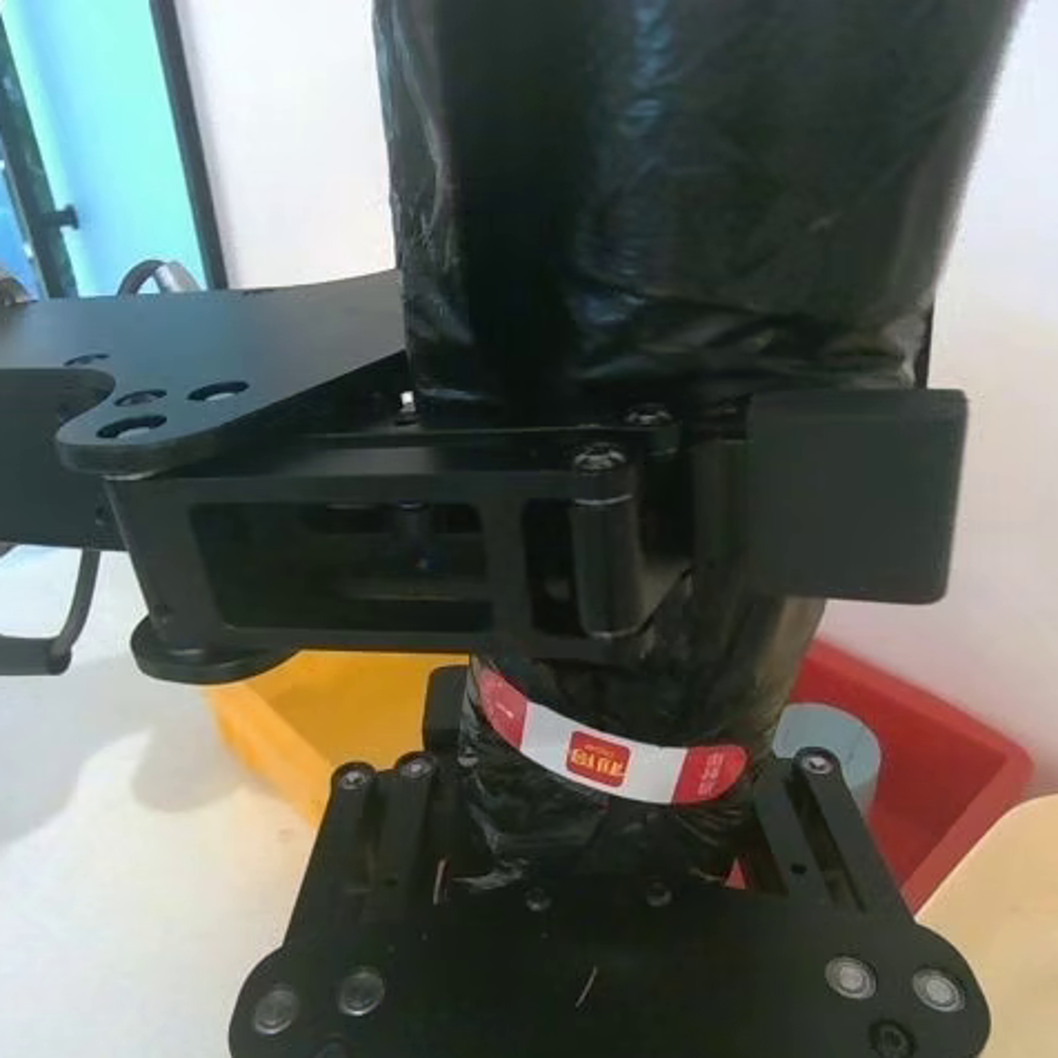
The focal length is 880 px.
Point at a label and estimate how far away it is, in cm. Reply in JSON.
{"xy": [601, 761], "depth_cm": 10.3}
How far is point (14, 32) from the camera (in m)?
1.273
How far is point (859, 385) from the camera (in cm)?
7.8
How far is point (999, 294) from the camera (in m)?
0.328
